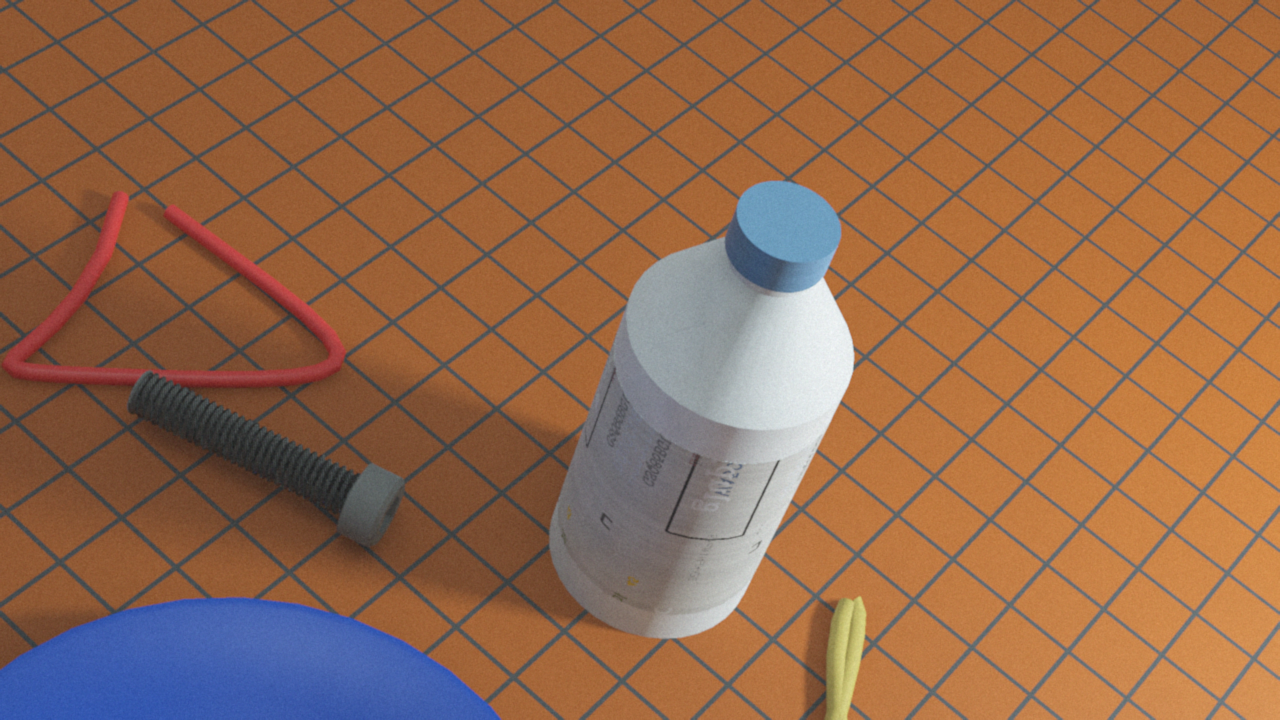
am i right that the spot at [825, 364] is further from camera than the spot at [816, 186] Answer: no
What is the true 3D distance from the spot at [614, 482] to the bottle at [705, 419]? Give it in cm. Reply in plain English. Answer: Just about 5.3 cm.
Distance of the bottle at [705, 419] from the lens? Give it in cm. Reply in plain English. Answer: About 60.2 cm from the camera.
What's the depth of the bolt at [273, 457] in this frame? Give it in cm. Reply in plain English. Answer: 67.8 cm, roughly.
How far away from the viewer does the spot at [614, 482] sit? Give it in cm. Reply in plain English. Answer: Its depth is about 64.4 cm.
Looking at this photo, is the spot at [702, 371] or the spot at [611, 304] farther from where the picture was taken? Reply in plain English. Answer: The spot at [611, 304].
